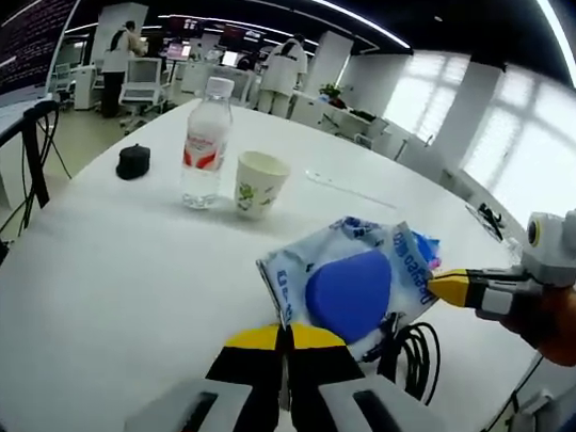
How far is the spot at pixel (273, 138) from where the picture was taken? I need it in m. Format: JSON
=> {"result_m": 0.683}
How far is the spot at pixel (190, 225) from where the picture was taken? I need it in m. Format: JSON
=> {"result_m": 0.274}
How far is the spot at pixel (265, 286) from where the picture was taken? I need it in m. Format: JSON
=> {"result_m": 0.241}
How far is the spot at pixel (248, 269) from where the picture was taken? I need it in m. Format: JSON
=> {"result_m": 0.253}
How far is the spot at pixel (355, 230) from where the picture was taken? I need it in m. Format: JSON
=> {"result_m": 0.204}
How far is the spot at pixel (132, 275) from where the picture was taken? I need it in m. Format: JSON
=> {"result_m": 0.187}
